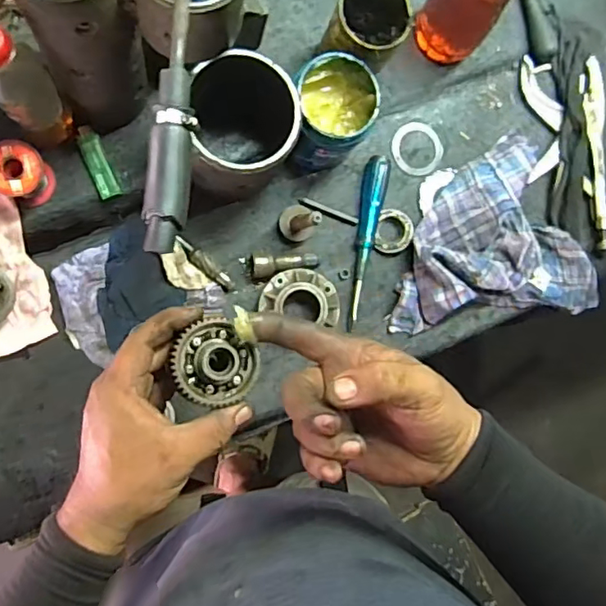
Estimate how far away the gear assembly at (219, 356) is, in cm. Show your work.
Edges: (214, 315), (214, 409)
Actual size ~ 6.6 cm
Size in the image = 409 - 315 = 94 px
Focal length ~ 550 px
Depth = focal length * actual size / size in the image = 550 * 6.6 / 94 = 38.6 cm
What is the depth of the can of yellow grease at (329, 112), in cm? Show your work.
Edges: (328, 51), (328, 169)
Actual size ~ 12.7 cm
Size in the image = 169 - 51 = 118 px
Depth = focal length * actual size / size in the image = 550 * 12.7 / 118 = 59.2 cm
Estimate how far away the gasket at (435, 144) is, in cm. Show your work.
Edges: (417, 121), (417, 176)
Actual size ~ 6.8 cm
Size in the image = 176 - 121 = 55 px
Depth = focal length * actual size / size in the image = 550 * 6.8 / 55 = 68.0 cm
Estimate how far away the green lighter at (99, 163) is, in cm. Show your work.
Edges: (81, 126), (112, 198)
Actual size ~ 8.4 cm
Size in the image = sqrt((112 - 81)**2 + (198 - 126)**2) = 78 px
Depth = focal length * actual size / size in the image = 550 * 8.4 / 78 = 59.2 cm
